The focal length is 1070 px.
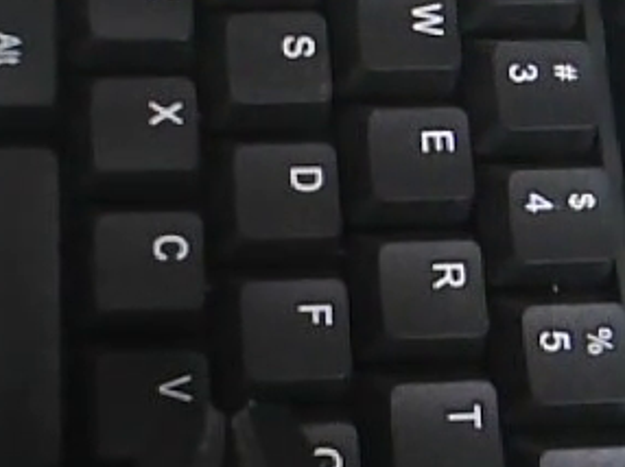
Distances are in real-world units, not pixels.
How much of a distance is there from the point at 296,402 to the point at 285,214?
2.5cm

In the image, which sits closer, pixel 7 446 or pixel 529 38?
pixel 7 446

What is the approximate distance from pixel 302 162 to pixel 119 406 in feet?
0.137

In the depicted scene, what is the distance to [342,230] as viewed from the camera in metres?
0.149

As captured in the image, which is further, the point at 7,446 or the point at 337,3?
the point at 337,3

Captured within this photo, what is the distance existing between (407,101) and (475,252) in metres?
0.024

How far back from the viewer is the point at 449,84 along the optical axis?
15.8 centimetres

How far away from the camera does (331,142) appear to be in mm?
153

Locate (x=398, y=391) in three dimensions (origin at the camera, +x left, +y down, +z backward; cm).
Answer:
(-1.1, 2.1, -14.4)

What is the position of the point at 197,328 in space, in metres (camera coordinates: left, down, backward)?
(0.015, 0.013, -0.142)

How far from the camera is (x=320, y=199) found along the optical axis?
5.85 inches

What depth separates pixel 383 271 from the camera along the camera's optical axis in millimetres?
147

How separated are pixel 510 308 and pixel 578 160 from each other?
0.084ft

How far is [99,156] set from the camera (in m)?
0.144

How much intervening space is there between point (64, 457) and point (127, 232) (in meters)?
0.030

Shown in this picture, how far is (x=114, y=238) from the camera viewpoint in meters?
0.142

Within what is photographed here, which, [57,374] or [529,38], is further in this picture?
[529,38]

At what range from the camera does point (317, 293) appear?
14.5 cm

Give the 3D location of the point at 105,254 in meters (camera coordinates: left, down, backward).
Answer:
(0.027, 0.003, -0.141)

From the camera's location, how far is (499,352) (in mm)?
150
